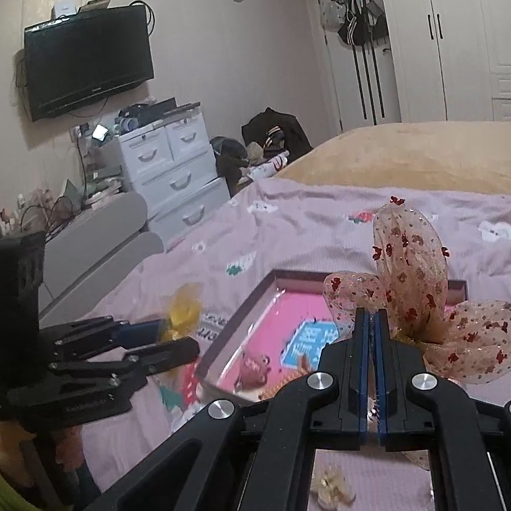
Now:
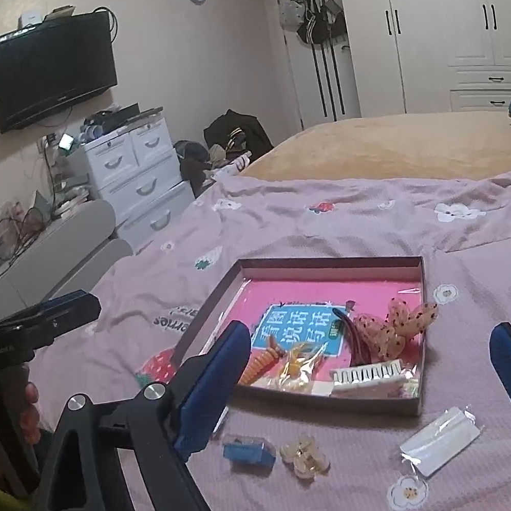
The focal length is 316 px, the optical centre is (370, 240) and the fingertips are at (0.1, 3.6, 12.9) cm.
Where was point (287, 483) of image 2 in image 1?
out of view
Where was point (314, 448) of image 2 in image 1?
[340, 479]
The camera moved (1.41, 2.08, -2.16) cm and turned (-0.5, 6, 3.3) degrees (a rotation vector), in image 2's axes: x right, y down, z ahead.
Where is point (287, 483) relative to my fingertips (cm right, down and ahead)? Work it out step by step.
In image 1: out of view, so can't triangulate
Estimated depth ≈ 22.0 cm
Right of the camera ≈ -7.6 cm
Down from the camera ≈ 22.4 cm
Offset = (right, down, depth) - fingertips = (-7.6, 22.4, 22.0) - (0.1, 3.6, 12.9) = (-7.7, 18.8, 9.1) cm
Would the fingertips close on that exact spot? no
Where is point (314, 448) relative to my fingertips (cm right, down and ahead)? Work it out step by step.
In image 1: (340, 479)
Lens distortion: too large to triangulate
Estimated depth ≈ 23.3 cm
Right of the camera ≈ -5.0 cm
Down from the camera ≈ 18.4 cm
Offset = (right, down, depth) - fingertips = (-5.0, 18.4, 23.3) - (0.1, 3.6, 12.9) = (-5.1, 14.8, 10.4) cm
Would the fingertips close on that exact spot? no
